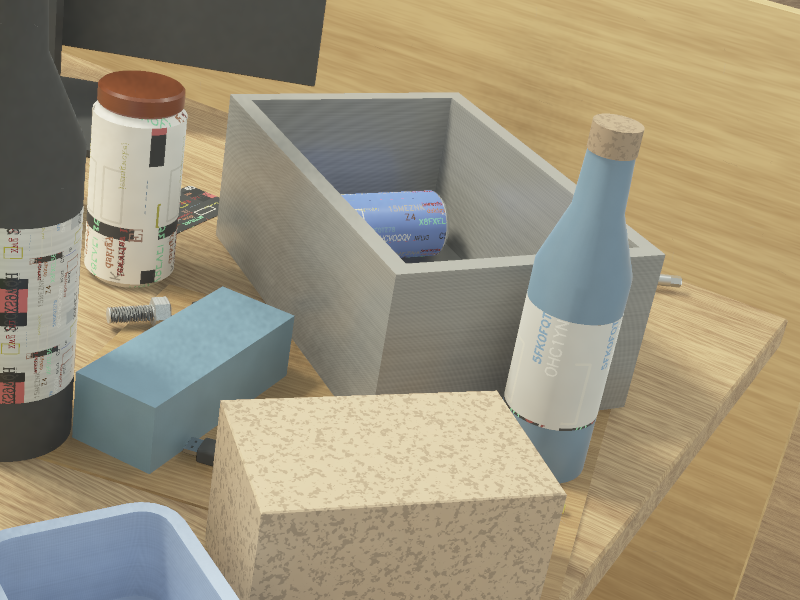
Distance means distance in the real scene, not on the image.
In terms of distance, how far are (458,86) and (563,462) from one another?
64.4cm

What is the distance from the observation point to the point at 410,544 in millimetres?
677

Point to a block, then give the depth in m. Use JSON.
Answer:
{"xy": [180, 377], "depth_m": 0.820}

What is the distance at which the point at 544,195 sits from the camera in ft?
3.321

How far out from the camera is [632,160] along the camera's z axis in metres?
0.786

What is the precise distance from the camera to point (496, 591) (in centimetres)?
71.1

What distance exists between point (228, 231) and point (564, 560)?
0.417 meters

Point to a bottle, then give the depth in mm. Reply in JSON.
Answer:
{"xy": [576, 304], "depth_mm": 806}

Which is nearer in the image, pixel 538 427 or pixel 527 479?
pixel 527 479

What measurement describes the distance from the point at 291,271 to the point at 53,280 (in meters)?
0.241

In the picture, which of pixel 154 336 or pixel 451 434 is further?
pixel 154 336

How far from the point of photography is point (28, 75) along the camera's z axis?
71.0 centimetres

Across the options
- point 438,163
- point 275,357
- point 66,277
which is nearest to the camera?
point 66,277

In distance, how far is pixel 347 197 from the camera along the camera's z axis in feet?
3.519

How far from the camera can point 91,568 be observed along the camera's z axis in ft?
2.258

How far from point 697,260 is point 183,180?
1.666 feet

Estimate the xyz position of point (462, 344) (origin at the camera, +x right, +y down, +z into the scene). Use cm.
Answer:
(4.0, 2.8, 87.0)

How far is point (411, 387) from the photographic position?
2.851 ft

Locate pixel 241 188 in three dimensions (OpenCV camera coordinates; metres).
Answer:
(-0.121, -0.085, 1.045)
